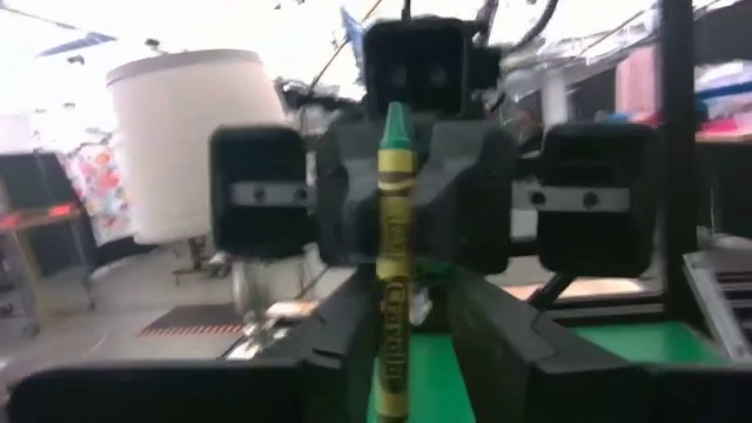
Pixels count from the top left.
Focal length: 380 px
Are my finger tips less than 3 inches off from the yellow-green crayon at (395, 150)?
Yes
